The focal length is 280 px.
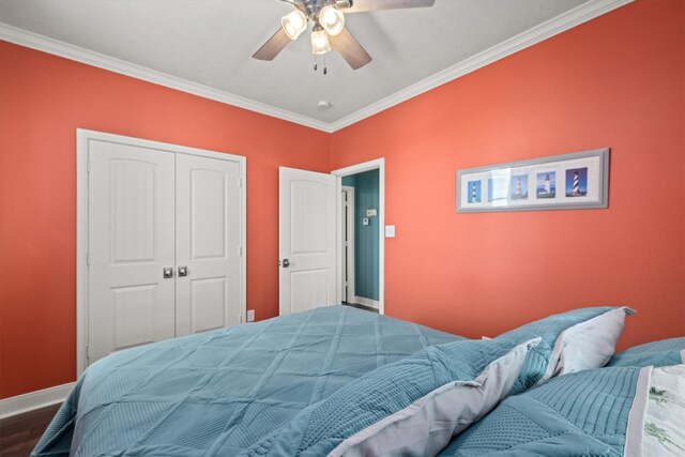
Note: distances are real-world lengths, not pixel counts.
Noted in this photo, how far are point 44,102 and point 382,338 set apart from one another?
9.88 feet

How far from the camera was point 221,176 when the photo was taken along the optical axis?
293 cm

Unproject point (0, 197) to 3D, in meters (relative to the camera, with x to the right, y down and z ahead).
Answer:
(-2.42, -0.22, 1.98)

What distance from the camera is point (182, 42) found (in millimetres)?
2150

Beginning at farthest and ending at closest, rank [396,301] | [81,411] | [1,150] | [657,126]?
[396,301] → [1,150] → [657,126] → [81,411]

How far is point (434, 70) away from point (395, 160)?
0.91 m

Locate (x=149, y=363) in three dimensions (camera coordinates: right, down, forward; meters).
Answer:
(-0.84, 0.59, 1.22)

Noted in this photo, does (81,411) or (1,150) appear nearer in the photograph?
(81,411)

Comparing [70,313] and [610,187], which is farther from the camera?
[70,313]

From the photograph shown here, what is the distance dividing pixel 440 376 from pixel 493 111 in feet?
7.56

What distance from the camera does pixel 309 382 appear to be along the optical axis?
3.45 feet

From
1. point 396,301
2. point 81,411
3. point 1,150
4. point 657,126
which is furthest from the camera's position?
point 396,301

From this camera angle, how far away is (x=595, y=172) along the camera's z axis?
70.9 inches

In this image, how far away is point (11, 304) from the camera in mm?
2016

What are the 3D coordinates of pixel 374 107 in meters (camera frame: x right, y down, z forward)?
(0.37, -1.41, 3.24)

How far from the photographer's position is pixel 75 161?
7.34 ft

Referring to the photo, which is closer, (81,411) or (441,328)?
(81,411)

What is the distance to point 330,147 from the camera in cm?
394

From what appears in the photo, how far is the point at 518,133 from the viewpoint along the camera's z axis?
2154mm

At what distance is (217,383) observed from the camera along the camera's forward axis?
1052 millimetres

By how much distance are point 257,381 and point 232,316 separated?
6.93 ft

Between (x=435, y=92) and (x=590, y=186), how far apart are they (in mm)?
1538

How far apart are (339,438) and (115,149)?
113 inches
